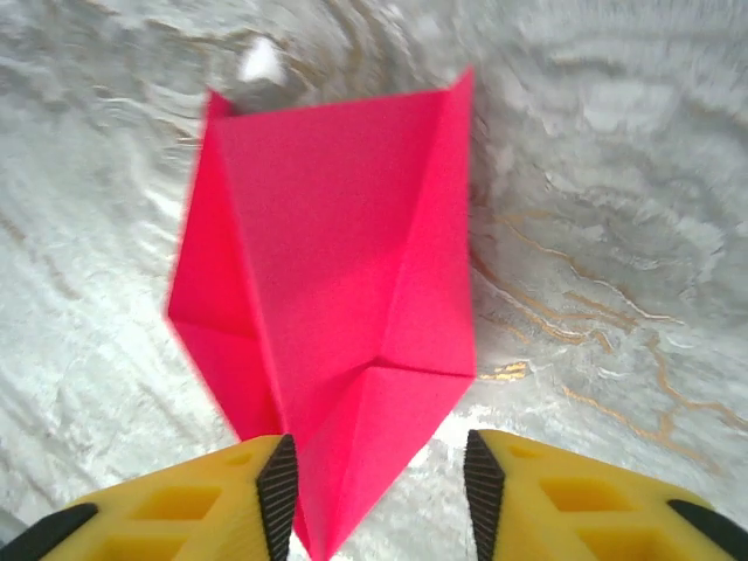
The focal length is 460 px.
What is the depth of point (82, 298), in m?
0.244
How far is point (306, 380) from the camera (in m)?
0.158
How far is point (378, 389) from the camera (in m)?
0.171
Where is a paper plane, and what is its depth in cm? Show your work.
Position in the image: (320, 314)
Opposite edges: (170, 318), (470, 315)
Span in pixels = sqrt((470 - 170)^2 + (318 - 315)^2) = 300 px
Actual span: about 10.3 cm
Distance from the camera = focal length * actual span / span in pixels = 460 * 10.3 / 300 = 15.8 cm
